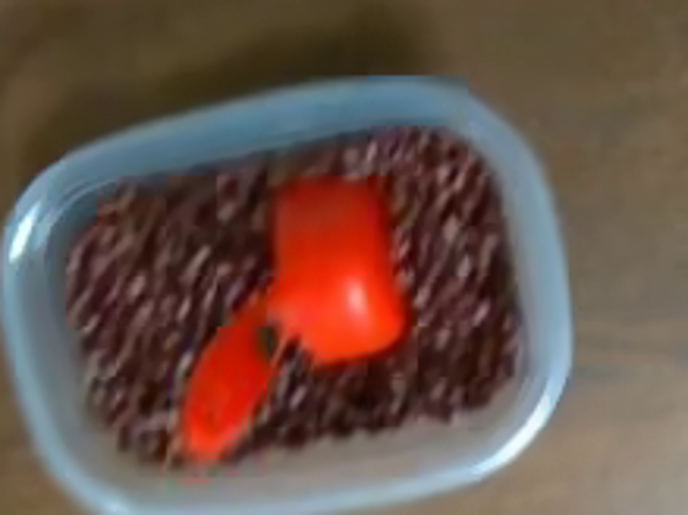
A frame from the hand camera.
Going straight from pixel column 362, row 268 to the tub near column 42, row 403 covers 10.3 cm.
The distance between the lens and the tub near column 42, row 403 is 30.2 cm.
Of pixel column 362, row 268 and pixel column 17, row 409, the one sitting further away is pixel column 17, row 409.
